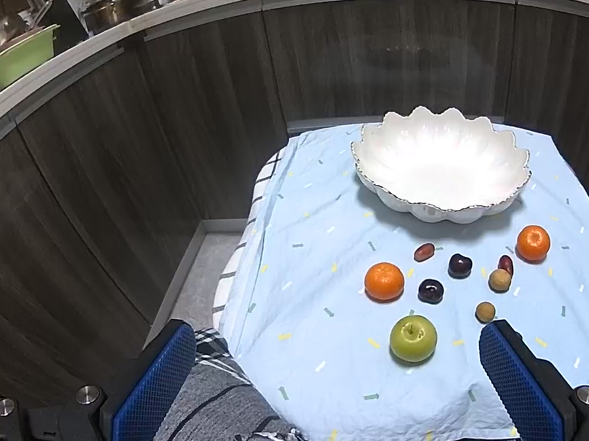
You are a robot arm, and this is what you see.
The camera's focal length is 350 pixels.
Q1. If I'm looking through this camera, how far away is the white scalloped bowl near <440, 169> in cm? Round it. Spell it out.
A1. fifty-eight centimetres

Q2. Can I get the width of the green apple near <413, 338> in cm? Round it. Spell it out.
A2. five centimetres

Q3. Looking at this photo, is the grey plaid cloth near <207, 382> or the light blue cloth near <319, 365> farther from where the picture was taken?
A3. the light blue cloth

